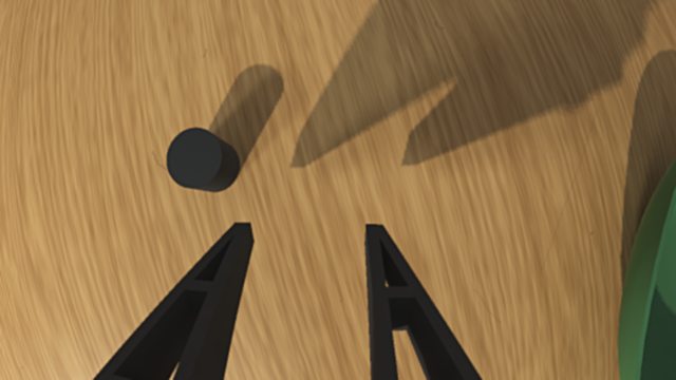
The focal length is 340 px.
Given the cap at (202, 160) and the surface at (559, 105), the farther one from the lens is the surface at (559, 105).
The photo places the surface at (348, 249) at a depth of twelve centimetres.
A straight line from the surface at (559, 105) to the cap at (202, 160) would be fourteen centimetres long.
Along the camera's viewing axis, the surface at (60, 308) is twelve centimetres out.
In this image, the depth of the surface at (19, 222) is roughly twelve centimetres.
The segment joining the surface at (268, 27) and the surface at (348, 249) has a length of nine centimetres.
